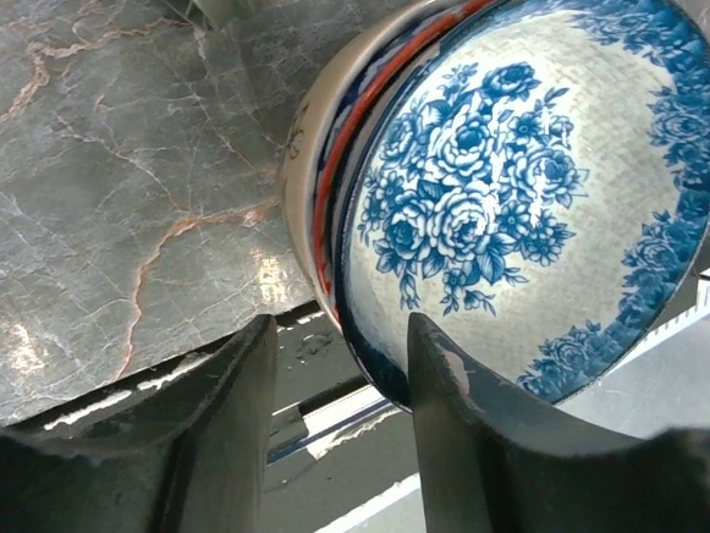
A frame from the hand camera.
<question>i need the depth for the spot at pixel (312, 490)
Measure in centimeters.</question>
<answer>Estimated at 25.0 centimeters.</answer>
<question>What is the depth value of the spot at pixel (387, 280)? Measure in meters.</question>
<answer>0.167 meters, roughly.</answer>
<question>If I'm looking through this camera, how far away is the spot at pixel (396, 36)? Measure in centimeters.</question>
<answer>Estimated at 11.0 centimeters.</answer>
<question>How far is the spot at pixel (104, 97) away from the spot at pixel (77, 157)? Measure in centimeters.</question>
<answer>Roughly 2.0 centimeters in a straight line.</answer>
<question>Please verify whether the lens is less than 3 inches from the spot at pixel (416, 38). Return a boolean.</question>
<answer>False</answer>
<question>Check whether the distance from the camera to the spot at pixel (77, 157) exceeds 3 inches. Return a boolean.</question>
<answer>True</answer>
